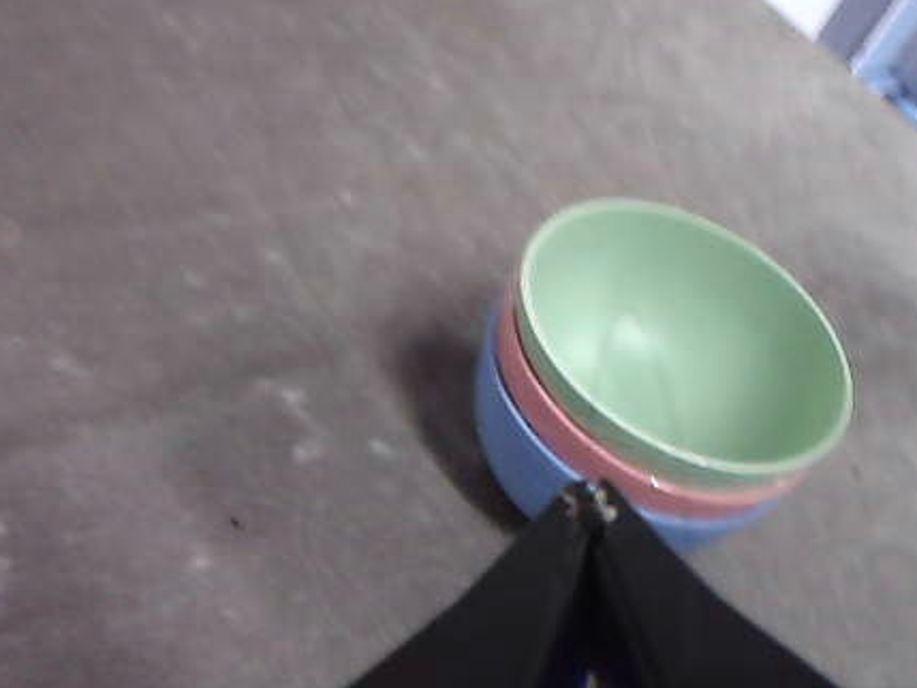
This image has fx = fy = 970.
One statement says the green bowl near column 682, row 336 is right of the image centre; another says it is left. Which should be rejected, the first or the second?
the second
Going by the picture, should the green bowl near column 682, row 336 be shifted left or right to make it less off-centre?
left
